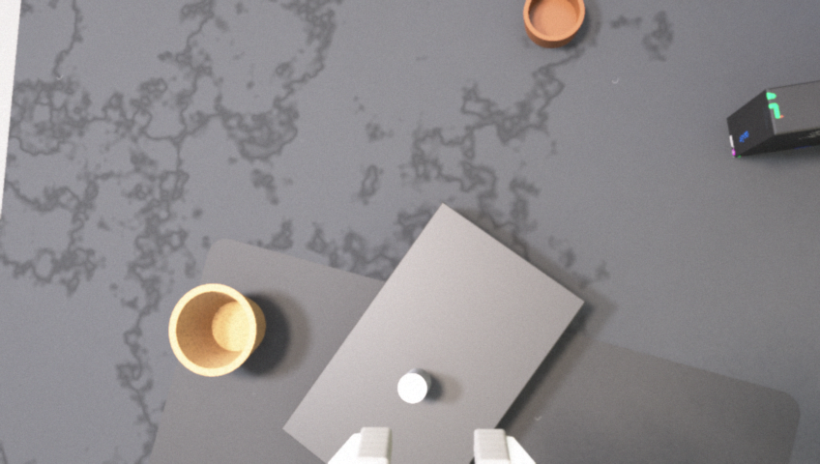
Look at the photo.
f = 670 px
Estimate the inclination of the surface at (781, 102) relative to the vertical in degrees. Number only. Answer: 90
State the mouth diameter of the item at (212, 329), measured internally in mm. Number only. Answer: 41
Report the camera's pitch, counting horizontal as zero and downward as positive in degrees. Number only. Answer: 81
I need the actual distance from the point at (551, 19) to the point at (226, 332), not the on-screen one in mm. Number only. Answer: 258
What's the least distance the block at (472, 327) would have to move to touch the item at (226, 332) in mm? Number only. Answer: 37
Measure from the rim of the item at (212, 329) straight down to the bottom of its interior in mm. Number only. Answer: 32
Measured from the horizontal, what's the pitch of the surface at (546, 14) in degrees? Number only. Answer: 0
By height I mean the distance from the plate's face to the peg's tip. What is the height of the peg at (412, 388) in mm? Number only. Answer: 23
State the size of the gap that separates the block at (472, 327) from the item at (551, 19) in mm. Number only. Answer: 106
